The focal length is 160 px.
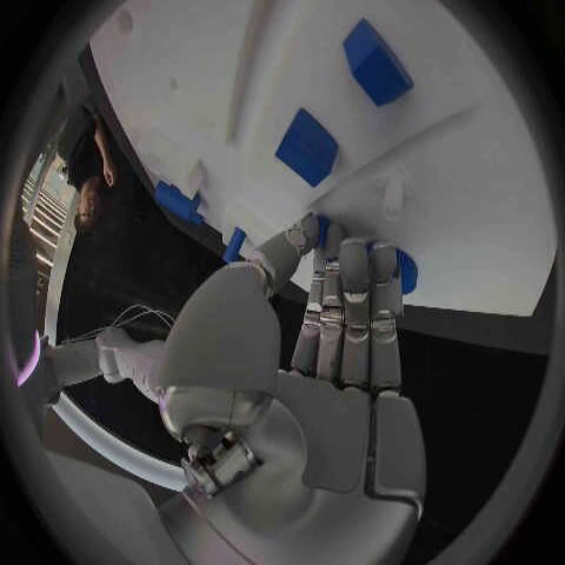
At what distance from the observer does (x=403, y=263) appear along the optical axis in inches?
3.84

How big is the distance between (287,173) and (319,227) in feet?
0.128

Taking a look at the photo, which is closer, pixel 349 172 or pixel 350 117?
pixel 350 117

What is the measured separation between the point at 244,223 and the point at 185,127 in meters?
0.096

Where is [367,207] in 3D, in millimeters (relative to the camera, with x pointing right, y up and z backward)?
(49, 35, -84)

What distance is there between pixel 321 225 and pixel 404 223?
56 mm

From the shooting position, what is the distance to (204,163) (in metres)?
0.119

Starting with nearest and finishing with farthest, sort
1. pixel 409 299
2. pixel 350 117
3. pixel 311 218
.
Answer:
pixel 350 117 → pixel 311 218 → pixel 409 299

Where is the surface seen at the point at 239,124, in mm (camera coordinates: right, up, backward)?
(-26, 72, -73)

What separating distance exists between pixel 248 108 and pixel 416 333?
1.010 feet

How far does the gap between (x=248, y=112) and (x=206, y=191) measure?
124mm

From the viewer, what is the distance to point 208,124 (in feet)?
0.239

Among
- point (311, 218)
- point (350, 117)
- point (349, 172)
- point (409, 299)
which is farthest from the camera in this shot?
point (409, 299)

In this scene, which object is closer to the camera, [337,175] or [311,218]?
[337,175]

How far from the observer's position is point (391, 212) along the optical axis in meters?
0.061

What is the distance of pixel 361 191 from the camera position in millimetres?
77

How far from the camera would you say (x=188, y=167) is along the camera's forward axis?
0.380ft

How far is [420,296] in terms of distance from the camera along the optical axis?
0.420 ft

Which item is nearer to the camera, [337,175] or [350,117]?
[350,117]

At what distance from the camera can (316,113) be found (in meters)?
0.050

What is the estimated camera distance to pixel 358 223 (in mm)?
99

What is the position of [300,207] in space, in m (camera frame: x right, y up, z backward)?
(0.012, 0.044, -0.112)

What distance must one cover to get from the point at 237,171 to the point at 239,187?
0.018m
